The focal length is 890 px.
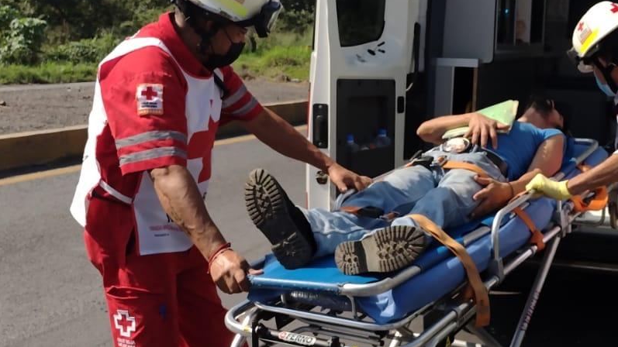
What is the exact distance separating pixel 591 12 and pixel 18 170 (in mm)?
7212

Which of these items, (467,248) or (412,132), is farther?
(412,132)

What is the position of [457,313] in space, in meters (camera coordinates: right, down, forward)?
(0.45, 0.42, 2.66)

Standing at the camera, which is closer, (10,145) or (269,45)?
(10,145)

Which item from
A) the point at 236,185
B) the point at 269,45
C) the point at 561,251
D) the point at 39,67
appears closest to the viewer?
the point at 561,251

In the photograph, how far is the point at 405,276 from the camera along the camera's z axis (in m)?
2.53

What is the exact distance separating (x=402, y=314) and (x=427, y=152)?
5.20 ft

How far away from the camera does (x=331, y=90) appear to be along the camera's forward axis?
4.39 m

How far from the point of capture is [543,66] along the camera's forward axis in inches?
288

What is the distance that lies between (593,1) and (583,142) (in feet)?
13.1

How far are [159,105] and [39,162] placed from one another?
740 centimetres

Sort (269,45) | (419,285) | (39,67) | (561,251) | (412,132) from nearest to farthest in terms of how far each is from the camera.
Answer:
(419,285)
(561,251)
(412,132)
(39,67)
(269,45)

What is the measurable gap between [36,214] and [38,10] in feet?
90.8

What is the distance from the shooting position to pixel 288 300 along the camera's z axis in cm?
270

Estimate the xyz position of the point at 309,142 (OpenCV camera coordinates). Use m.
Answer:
(0.01, -0.13, 3.84)

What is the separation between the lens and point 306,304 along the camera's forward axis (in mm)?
2687

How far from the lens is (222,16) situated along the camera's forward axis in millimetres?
2956

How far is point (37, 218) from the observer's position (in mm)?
7404

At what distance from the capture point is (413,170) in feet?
12.2

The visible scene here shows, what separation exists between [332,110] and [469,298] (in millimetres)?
1803

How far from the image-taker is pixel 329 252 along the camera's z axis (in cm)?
287

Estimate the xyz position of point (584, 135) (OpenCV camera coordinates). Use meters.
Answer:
(2.23, -0.31, 7.06)

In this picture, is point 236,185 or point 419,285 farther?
point 236,185
